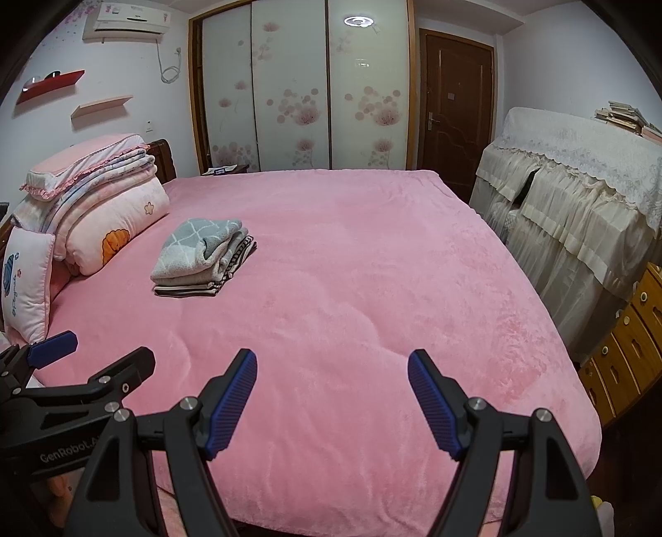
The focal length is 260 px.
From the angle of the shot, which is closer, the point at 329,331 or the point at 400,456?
the point at 400,456

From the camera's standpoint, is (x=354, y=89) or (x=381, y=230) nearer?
(x=381, y=230)

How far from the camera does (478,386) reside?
35.3 cm

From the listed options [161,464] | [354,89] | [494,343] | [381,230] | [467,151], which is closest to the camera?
[161,464]

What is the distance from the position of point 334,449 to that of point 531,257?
4.340 feet

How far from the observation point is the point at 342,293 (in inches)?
21.38

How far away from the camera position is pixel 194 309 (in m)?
0.524

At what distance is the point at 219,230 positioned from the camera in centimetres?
54.4

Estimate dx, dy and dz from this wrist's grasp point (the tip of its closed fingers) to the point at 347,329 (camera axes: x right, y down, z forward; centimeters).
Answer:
(2.5, 4.4, 33.1)

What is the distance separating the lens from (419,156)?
2.534 metres

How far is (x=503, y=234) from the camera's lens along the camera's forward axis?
1.290 metres

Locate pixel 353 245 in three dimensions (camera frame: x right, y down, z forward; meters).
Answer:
(0.058, -0.116, 0.728)

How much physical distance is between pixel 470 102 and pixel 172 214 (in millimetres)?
3069

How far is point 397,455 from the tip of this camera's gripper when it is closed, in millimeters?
259

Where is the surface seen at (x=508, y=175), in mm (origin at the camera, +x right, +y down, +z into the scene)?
(1124, -703, 1229)

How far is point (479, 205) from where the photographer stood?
164.7 cm

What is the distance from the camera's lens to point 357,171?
1.529 meters

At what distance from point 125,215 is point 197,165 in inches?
70.02

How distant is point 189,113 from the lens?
5.954 ft

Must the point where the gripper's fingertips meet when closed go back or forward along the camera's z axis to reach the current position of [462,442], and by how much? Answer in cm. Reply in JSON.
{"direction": "back", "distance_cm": 6.6}

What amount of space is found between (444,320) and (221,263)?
1.583 feet

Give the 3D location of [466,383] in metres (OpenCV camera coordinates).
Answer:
(0.225, 0.167, 0.361)

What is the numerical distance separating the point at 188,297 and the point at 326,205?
26.27 inches

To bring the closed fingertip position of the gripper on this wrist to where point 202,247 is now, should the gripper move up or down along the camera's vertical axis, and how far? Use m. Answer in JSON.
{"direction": "up", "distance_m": 0.117}

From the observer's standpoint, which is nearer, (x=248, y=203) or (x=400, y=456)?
(x=400, y=456)

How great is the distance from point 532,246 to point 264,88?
7.952 feet

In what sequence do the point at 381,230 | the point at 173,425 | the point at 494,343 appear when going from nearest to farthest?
the point at 173,425 → the point at 494,343 → the point at 381,230
